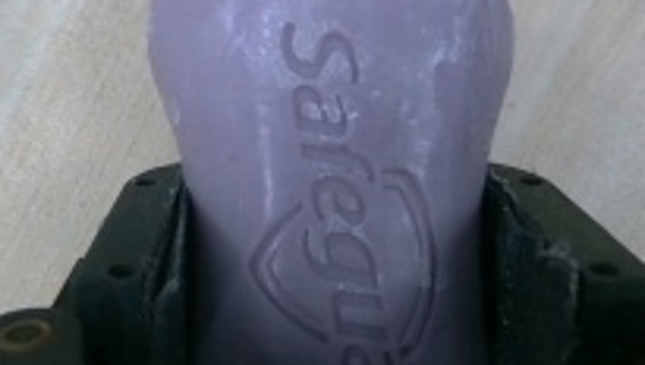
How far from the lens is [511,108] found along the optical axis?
0.125 m

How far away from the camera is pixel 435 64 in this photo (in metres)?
0.072

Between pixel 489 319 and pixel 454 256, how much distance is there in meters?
0.013

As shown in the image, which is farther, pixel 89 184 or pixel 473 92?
pixel 89 184

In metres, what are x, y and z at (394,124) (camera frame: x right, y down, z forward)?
(0.007, -0.006, 0.071)

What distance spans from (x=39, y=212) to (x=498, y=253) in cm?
8.2

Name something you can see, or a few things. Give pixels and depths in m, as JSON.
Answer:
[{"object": "soap bar", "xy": [328, 105], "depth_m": 0.070}]

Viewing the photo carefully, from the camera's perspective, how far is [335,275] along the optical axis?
7.1 cm

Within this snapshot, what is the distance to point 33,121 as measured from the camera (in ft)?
0.393

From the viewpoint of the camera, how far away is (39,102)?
0.392 feet

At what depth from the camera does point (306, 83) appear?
70mm

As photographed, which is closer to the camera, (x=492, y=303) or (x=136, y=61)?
(x=492, y=303)

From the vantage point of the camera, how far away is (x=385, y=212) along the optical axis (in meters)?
0.071

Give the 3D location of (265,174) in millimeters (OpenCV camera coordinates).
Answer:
(-6, -1, 71)

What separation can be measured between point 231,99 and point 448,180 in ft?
0.081

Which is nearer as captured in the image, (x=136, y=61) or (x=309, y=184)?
(x=309, y=184)

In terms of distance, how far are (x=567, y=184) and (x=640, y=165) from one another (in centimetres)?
1.4

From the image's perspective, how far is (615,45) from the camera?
0.125m
